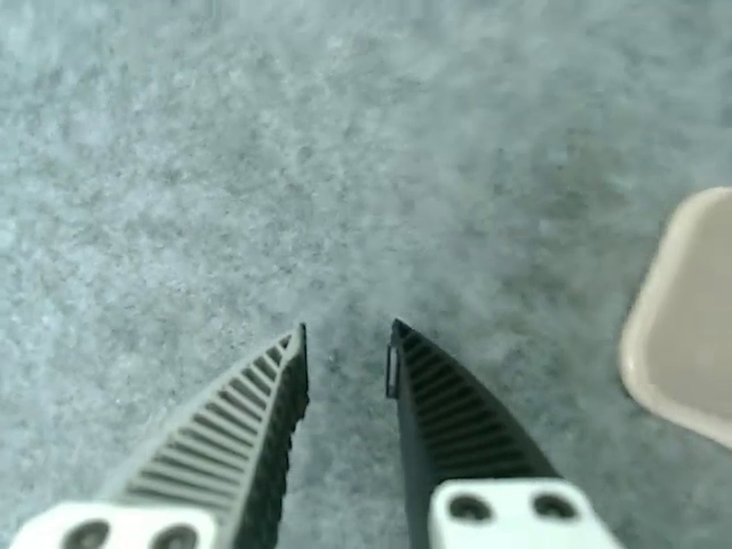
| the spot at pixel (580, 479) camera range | 143 millimetres |
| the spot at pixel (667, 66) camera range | 162 millimetres |
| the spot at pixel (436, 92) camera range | 158 millimetres |
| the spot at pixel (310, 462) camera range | 143 millimetres |
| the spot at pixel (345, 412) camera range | 145 millimetres |
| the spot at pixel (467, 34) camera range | 161 millimetres |
